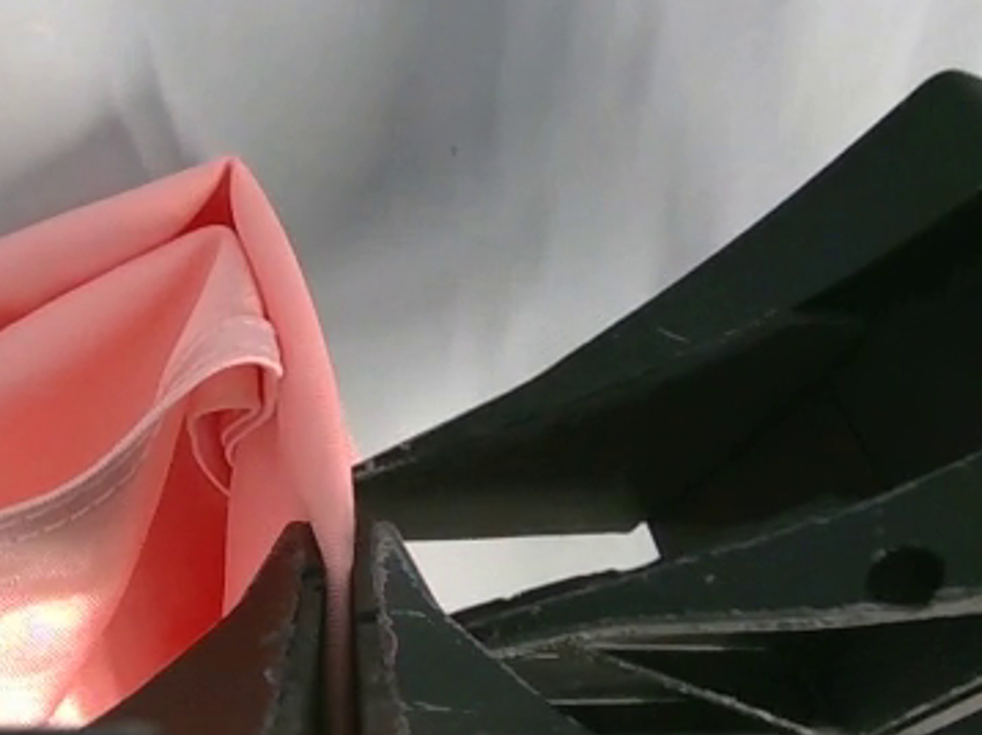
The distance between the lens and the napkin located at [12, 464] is 13.7 cm.
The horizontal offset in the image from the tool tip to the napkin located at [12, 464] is 4.1 cm to the left.
